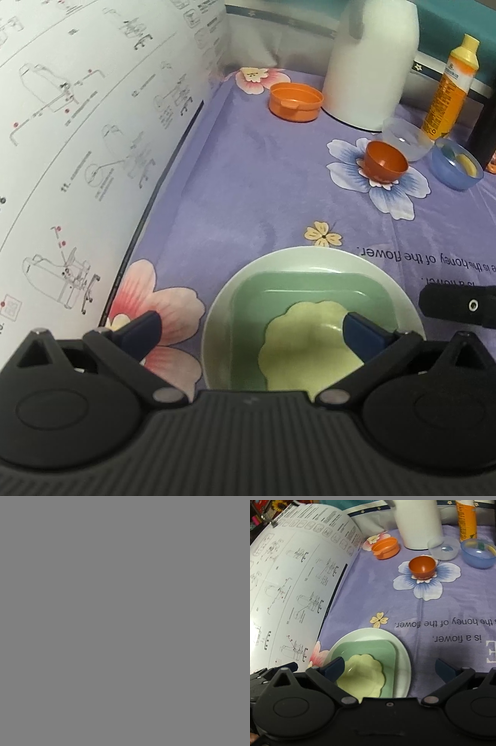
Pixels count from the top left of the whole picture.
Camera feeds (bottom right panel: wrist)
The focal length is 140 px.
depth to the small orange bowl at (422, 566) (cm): 31
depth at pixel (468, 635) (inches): 8
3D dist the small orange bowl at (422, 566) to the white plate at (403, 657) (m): 0.23
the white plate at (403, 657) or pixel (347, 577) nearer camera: white plate at (403, 657)
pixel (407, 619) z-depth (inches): 11
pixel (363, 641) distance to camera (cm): 28
